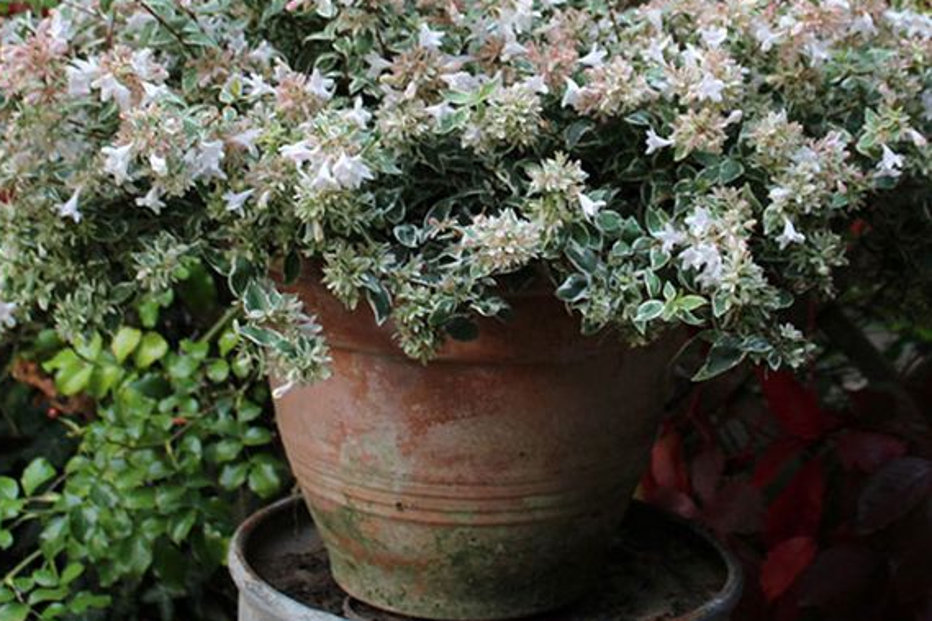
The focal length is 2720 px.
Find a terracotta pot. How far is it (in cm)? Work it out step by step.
Pixel: (472, 457)
Opposite edges: (298, 484), (656, 428)
Size in the image = sqrt((656 - 298)^2 + (484 - 428)^2) = 362 px
True size: about 27.1 cm
Depth = focal length * true size / size in the image = 2720 * 27.1 / 362 = 203.6 cm
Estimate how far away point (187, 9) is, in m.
2.048
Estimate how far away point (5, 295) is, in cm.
208.7
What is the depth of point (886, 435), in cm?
240.7
